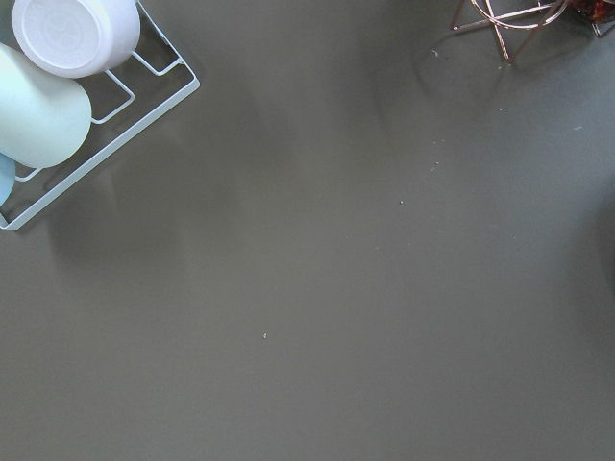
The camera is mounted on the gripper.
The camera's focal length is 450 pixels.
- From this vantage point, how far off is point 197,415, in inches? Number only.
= 15.5
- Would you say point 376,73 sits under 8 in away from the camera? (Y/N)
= N.
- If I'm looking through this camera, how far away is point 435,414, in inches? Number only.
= 15.1
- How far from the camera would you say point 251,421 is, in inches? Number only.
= 15.4
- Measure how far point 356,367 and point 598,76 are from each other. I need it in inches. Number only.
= 13.7
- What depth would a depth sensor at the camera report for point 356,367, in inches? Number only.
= 15.4
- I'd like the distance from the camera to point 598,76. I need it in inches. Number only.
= 16.2
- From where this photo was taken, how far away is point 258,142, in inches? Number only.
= 16.5
